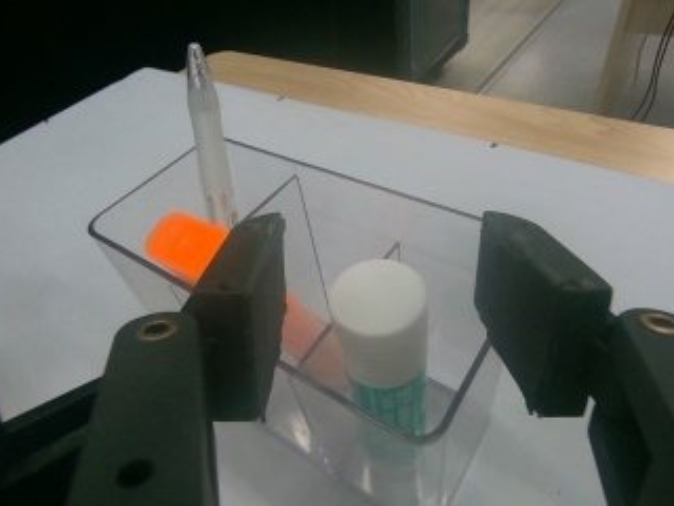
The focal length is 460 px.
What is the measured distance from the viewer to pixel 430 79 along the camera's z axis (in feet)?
6.28

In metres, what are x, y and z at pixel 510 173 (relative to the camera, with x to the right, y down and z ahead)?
(0.116, -0.053, 0.302)

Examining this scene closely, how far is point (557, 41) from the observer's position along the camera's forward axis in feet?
6.72

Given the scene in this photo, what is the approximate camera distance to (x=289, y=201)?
166mm

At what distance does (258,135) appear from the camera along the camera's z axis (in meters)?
0.38

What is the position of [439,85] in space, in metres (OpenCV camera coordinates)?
(0.420, -0.687, 1.862)

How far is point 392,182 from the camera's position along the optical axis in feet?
1.03

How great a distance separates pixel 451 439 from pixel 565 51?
7.506ft

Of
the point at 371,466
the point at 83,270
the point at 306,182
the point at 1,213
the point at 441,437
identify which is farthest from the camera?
the point at 1,213

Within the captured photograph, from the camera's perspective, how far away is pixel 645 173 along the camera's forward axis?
0.32 metres

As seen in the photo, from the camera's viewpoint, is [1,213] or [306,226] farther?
[1,213]

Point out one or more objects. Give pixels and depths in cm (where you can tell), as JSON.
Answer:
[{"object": "pen", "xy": [209, 125], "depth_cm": 17.0}, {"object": "glue stick", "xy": [380, 338], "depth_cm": 11.0}, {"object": "marker", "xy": [182, 245]}]

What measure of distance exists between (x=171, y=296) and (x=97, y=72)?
2.560 ft

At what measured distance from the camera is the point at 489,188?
294 mm

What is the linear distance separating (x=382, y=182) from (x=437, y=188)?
0.04 meters

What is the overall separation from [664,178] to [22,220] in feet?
1.51

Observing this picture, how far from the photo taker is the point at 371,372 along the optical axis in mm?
119

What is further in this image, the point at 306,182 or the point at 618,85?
the point at 618,85
